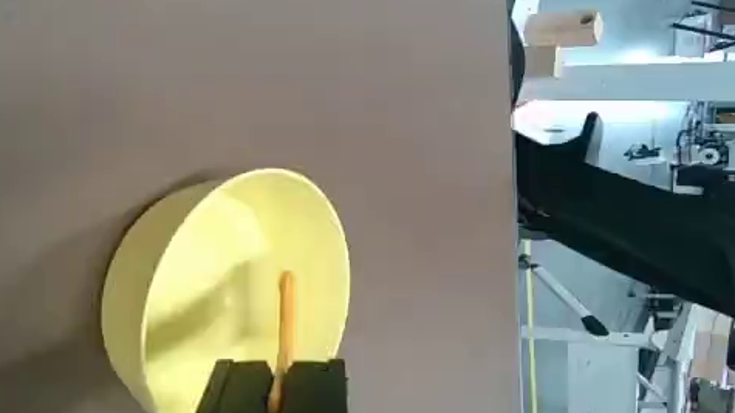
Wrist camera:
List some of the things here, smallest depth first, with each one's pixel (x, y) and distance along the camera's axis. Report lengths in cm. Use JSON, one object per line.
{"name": "wooden block", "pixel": [540, 61], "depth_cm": 178.2}
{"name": "wooden block", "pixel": [570, 28], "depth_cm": 198.8}

